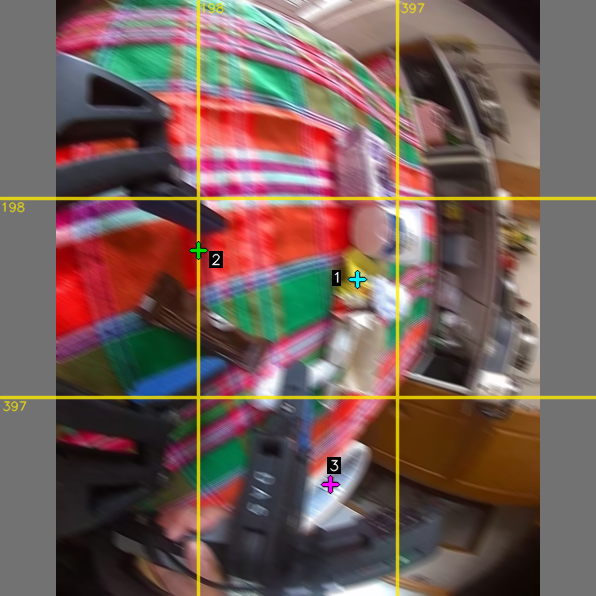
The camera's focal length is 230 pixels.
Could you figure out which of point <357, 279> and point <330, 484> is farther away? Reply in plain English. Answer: Point <330, 484>, it's more distant.
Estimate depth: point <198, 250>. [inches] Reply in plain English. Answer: Roughly 4.6 inches from the viewpoint.
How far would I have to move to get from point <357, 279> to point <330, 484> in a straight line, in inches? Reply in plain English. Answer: Roughly 19.4 inches in a straight line.
